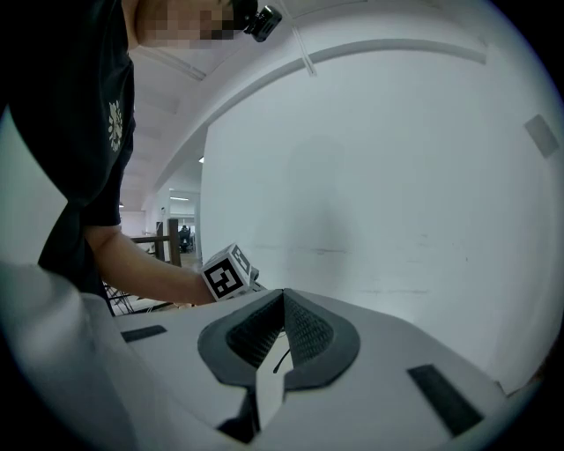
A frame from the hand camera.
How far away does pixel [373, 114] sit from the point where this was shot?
about 385 mm
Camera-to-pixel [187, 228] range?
about 3918 mm
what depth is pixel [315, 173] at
about 521 mm
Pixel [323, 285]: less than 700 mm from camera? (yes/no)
yes
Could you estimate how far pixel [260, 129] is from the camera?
about 670 mm
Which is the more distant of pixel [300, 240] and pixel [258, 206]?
pixel [258, 206]
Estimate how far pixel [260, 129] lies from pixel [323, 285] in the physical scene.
about 866 mm
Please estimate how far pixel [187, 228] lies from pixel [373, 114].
about 5099 mm
